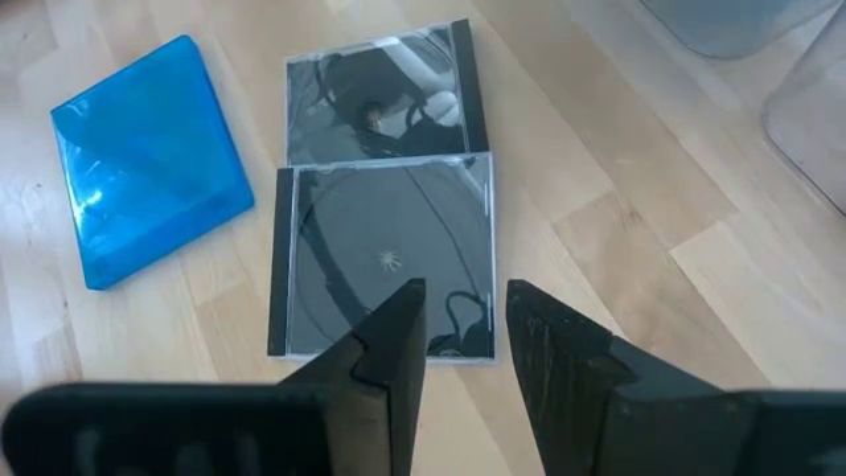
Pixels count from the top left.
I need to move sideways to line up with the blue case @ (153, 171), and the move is 213 millimetres to the left.
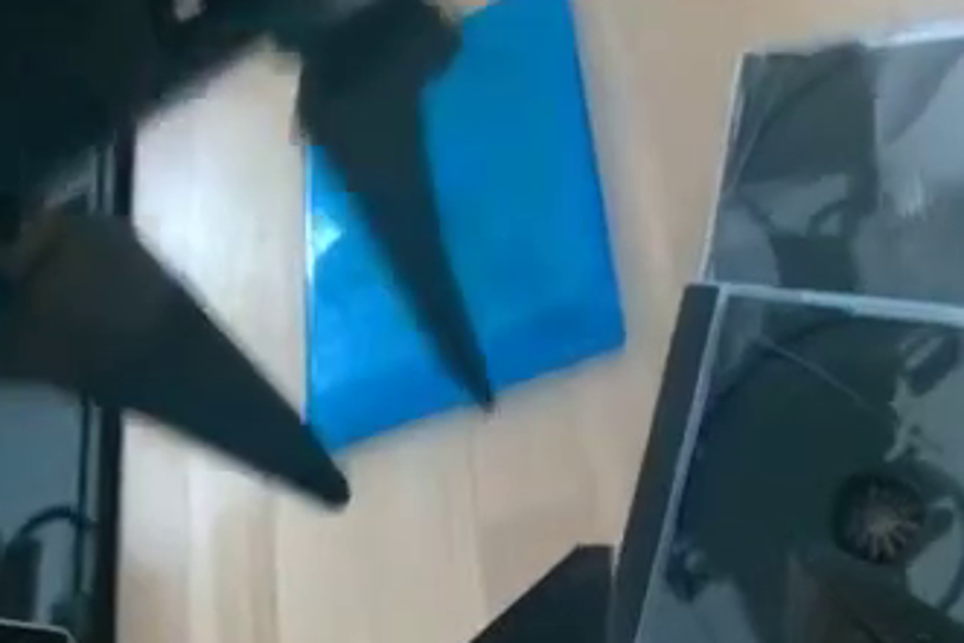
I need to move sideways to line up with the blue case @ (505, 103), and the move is 58 millimetres to the left.
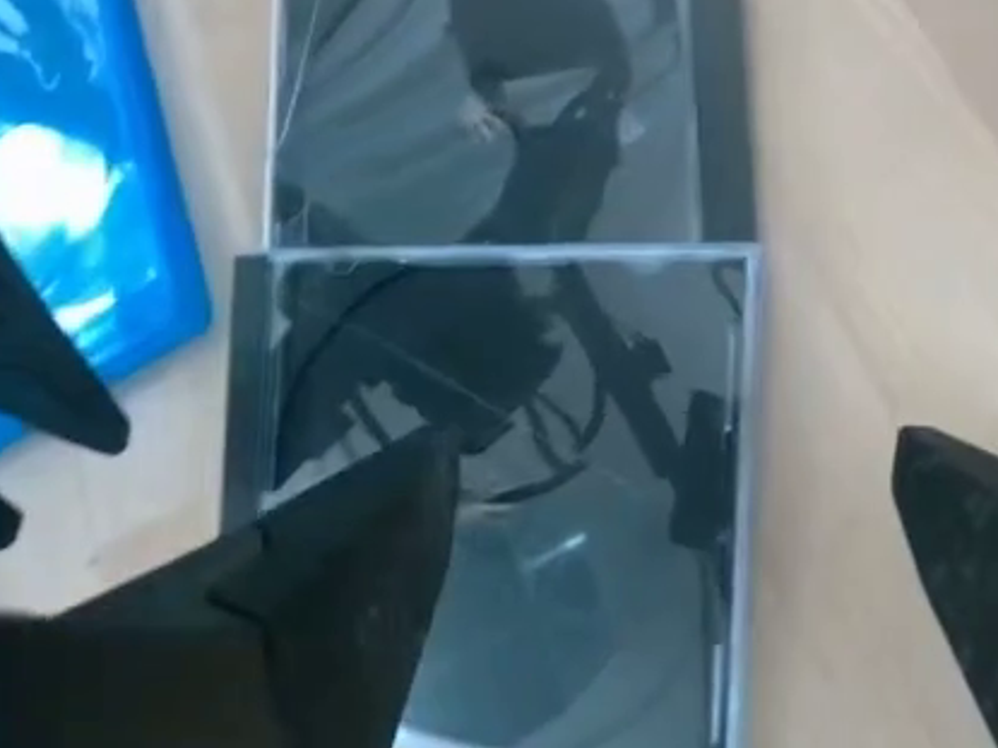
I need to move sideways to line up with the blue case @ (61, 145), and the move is 194 millimetres to the left.
